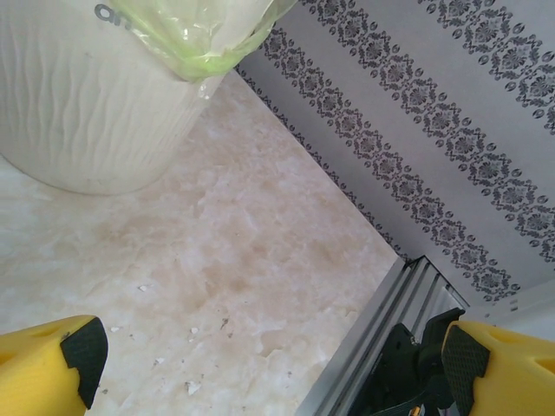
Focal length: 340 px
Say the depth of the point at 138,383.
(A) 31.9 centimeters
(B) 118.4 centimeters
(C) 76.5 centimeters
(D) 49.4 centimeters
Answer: A
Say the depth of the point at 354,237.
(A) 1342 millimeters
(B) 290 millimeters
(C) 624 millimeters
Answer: C
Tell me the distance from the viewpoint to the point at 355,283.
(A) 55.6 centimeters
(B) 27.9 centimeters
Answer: A
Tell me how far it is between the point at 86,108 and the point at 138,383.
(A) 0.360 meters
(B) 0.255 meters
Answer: B
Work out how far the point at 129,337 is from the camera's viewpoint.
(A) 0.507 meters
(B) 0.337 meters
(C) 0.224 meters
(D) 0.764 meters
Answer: B
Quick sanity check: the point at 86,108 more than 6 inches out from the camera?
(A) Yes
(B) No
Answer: A
